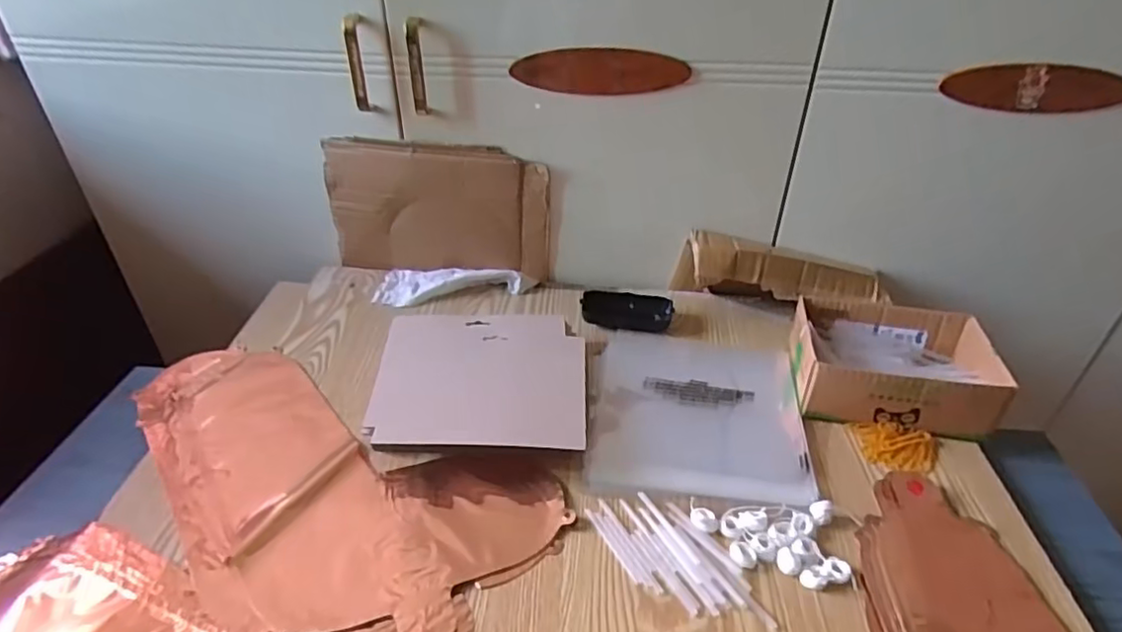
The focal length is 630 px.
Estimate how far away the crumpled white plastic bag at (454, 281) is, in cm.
79.9
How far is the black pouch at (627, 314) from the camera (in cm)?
76.2
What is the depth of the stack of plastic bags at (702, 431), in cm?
64.6
